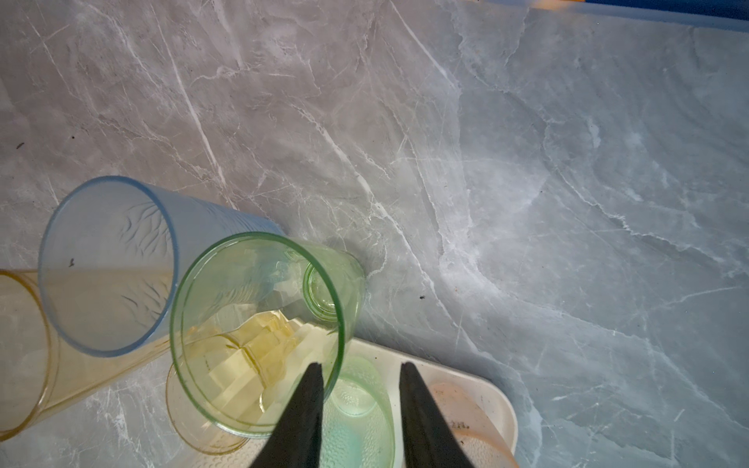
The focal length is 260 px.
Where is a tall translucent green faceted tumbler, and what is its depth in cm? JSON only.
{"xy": [284, 319], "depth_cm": 25.3}
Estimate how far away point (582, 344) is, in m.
0.219
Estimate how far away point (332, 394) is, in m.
0.166
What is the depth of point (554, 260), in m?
0.226
